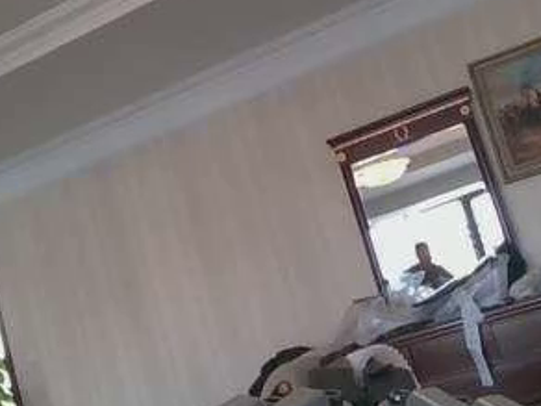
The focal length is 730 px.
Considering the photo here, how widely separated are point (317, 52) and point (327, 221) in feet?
2.940

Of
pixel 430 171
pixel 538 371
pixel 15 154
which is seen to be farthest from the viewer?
pixel 15 154

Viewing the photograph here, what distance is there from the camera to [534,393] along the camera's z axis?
9.442 ft

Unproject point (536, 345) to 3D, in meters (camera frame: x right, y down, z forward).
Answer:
(1.089, 0.584, 2.888)

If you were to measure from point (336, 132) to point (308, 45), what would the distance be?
49.8cm

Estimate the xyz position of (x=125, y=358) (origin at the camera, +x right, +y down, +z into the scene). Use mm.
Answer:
(-836, 905, 4255)

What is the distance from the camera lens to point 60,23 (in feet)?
10.666

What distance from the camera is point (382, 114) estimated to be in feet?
12.114

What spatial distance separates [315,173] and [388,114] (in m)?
0.489

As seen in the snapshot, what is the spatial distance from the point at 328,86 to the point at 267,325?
51.72 inches

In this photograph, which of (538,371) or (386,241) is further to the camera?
(386,241)

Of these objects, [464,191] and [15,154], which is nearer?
[464,191]

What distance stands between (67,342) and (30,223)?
0.771 meters

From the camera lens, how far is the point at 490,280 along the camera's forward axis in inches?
118.75

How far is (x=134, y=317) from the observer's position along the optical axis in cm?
424.3

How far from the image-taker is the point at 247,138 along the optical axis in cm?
399.5

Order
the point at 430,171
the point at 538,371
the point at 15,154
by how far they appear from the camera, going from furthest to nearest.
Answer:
the point at 15,154
the point at 430,171
the point at 538,371

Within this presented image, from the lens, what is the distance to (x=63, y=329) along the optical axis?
443.9 centimetres

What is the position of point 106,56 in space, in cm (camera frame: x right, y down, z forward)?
(-77.3, -69.6, 351.2)

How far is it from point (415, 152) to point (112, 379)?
220.2cm

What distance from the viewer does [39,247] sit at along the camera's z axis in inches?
178.78

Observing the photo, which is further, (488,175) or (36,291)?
(36,291)

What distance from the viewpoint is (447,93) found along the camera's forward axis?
11.443ft
